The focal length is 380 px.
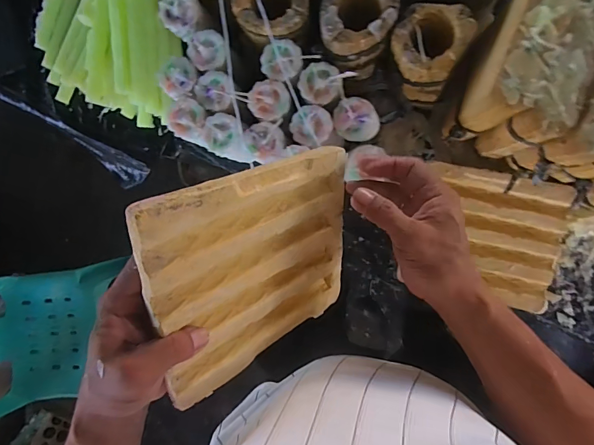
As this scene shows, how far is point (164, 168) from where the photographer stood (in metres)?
0.766

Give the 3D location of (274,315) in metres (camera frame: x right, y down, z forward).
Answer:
(-0.022, 0.093, 0.387)

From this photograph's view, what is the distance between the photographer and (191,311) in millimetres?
302

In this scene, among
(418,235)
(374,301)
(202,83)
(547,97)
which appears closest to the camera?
(418,235)

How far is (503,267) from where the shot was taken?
0.572 m

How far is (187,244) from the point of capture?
0.948 ft

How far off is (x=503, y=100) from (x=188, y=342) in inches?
14.79

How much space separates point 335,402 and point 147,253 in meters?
0.186

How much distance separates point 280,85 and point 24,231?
5.626 feet

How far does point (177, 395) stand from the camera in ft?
1.059

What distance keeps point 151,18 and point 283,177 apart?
0.421 metres

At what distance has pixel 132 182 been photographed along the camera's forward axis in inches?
27.61

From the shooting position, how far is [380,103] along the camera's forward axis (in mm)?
597

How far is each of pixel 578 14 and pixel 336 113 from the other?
0.855 feet

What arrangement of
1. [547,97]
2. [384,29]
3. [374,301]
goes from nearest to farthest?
1. [547,97]
2. [384,29]
3. [374,301]

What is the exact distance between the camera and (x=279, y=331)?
39.9 centimetres

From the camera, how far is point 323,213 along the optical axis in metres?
0.390

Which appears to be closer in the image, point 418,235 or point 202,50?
point 418,235

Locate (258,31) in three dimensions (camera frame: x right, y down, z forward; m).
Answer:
(-0.049, -0.240, 0.479)

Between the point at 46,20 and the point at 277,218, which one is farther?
the point at 46,20

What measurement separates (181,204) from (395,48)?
0.346 meters

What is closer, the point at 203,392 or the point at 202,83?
the point at 203,392

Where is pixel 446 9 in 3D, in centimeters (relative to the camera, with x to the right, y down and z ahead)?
(17.4, -25.0, 45.0)
